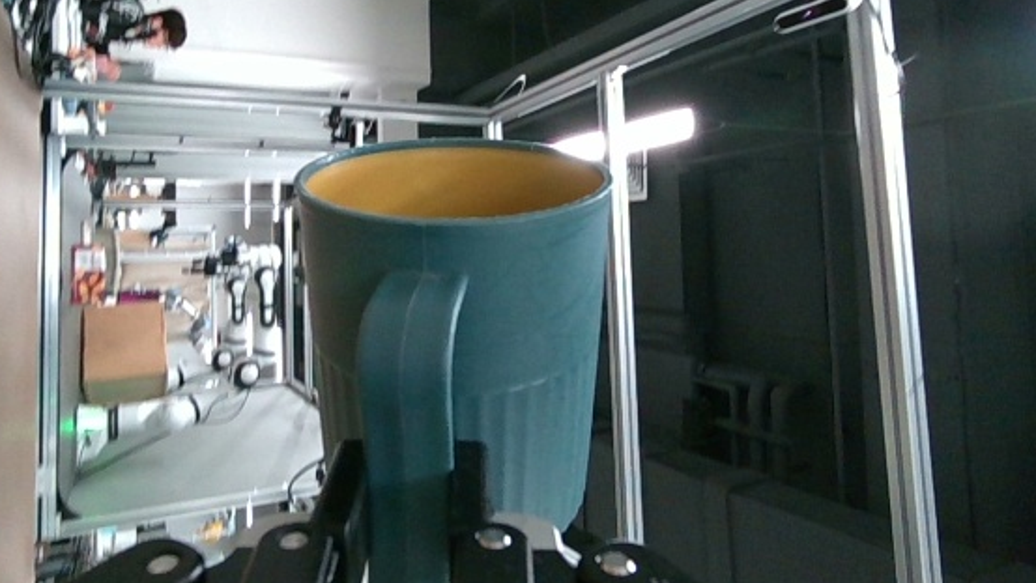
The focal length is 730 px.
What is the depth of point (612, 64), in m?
1.547
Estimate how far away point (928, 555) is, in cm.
92.4
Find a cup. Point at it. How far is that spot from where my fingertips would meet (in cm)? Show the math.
Where the fingertips would meet: pixel (410, 481), depth: about 16.4 cm
Cup: pixel (453, 255), depth: about 13.9 cm
Forward = object depth - fingertip depth = 13.9 - 16.4 = -2.5 cm
Right of the fingertips: about 1.0 cm
Down from the fingertips: about -5.3 cm
Straight-line distance = sqrt(forward^2 + right^2 + down^2) = sqrt((-2.5)^2 + 1.0^2 + (-5.3)^2) = 5.9 cm
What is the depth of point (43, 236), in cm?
185.4
